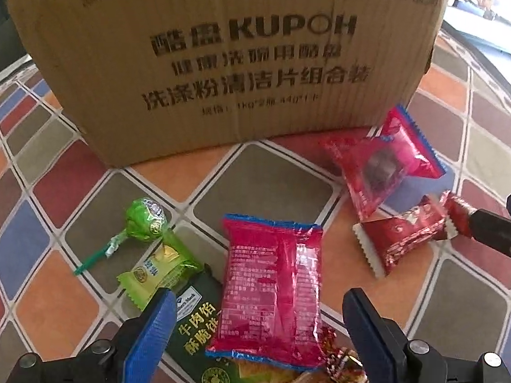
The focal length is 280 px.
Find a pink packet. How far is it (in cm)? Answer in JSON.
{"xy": [268, 319], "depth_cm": 11.4}
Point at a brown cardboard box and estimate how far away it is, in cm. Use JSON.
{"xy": [198, 32], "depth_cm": 10.5}
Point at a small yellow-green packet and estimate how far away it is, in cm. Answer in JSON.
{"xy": [171, 264], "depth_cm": 13.8}
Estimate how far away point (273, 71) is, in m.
0.133
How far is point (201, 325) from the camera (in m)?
0.126
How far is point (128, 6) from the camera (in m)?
0.083
